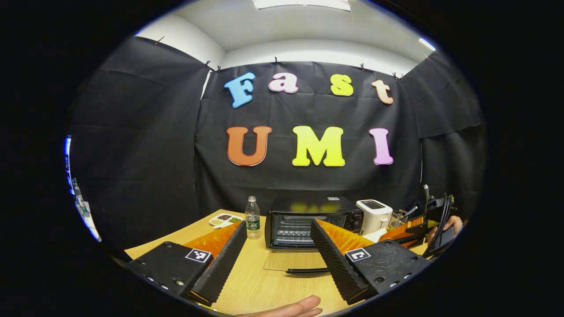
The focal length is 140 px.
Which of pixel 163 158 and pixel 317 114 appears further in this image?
pixel 317 114

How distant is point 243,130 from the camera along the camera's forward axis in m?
0.94

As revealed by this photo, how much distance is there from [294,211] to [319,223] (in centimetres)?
29.7

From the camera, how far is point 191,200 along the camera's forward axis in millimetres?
829

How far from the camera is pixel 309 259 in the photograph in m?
0.36

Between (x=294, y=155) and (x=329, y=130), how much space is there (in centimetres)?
31.6

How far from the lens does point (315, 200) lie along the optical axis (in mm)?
542

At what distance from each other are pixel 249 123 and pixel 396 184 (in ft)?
3.78

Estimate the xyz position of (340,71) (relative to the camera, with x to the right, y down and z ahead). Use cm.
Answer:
(54.1, -91.2, 92.4)

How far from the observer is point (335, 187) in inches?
33.34

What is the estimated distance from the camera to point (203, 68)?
2.721 feet

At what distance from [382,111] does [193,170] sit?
1.50m

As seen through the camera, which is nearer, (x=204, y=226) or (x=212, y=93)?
(x=204, y=226)

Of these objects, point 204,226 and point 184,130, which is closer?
point 204,226

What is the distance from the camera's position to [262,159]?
919mm

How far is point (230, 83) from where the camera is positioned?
976 millimetres

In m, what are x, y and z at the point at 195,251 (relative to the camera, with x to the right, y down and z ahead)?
(-0.055, 0.067, 0.062)

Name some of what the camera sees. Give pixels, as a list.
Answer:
- door handle (306,270)
